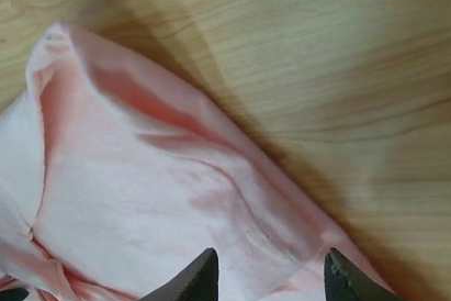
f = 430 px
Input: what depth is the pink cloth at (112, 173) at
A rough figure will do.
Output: ~227 mm
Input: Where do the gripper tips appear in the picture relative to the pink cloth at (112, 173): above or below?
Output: below
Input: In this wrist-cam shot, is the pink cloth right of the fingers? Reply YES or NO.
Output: NO
